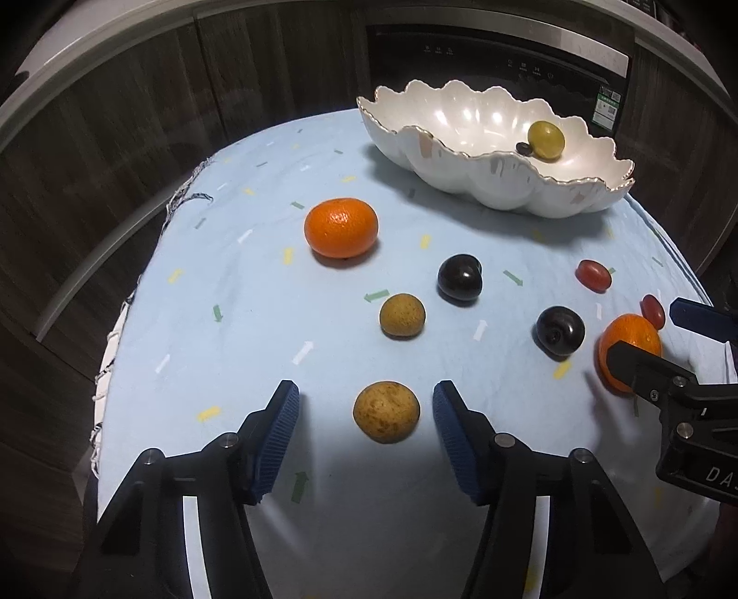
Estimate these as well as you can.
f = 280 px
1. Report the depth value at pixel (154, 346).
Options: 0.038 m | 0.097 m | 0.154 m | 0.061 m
0.154 m
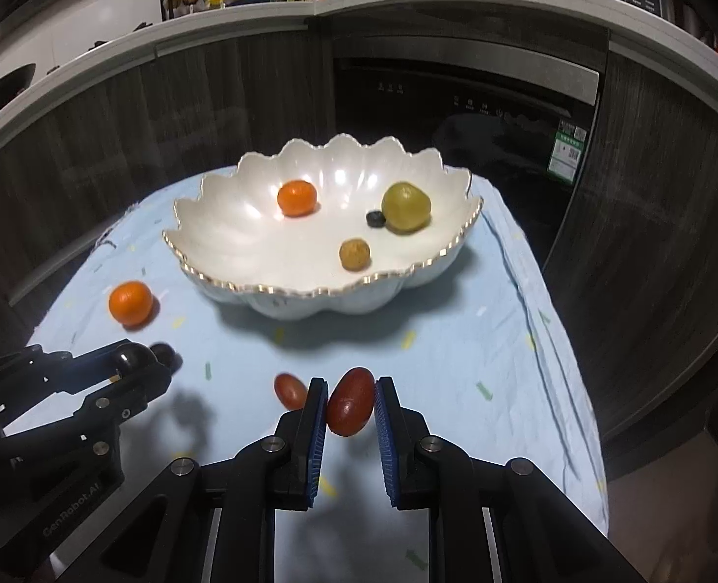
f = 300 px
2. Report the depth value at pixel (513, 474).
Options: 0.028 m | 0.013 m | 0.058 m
0.058 m
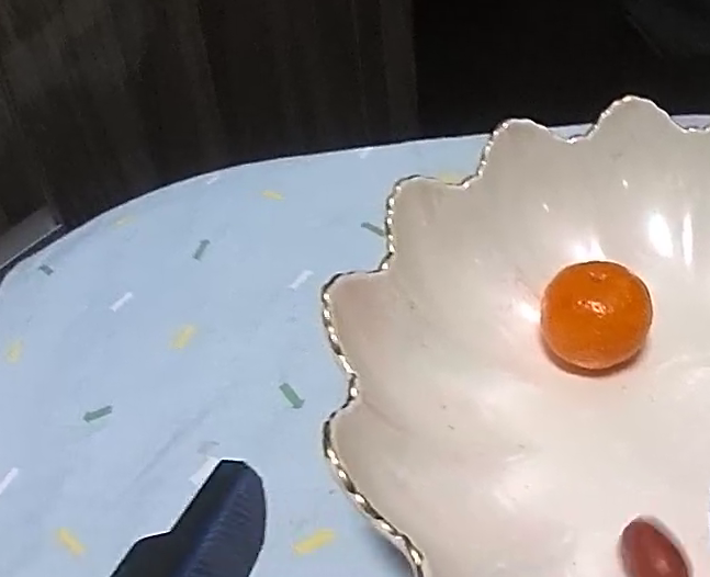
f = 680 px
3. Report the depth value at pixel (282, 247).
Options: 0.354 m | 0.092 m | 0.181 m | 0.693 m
0.354 m
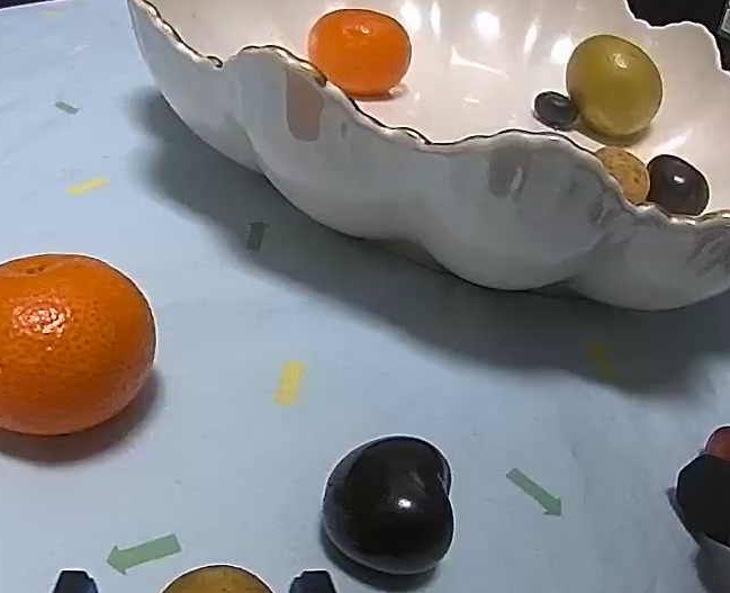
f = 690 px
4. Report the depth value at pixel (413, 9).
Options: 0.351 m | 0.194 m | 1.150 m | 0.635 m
0.351 m
